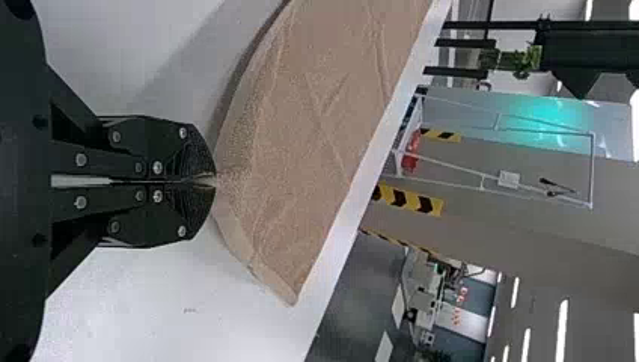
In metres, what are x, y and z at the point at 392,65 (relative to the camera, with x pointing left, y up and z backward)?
(-0.124, 0.207, -0.594)

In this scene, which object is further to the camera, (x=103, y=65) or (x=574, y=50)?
(x=574, y=50)

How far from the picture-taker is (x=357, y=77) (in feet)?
1.549

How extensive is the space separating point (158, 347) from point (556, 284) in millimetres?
2905

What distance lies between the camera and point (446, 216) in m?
2.239

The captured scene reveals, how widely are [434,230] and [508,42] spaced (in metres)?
8.602

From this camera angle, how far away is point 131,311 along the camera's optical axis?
232mm

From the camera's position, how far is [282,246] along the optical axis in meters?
0.384

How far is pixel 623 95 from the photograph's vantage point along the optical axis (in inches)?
209.88

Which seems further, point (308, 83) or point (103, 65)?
point (308, 83)

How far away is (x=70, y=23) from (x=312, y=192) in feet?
0.958

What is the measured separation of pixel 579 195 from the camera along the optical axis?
2.018 meters

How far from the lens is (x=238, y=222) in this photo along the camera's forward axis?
302 mm

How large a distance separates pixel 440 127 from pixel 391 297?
4210 millimetres

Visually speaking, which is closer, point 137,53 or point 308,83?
point 137,53

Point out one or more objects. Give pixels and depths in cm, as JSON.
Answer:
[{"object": "towel", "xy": [317, 113], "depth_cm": 39.0}]

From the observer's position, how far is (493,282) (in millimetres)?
12185

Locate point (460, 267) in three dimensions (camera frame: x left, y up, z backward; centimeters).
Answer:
(-434.3, -281.3, -1041.1)
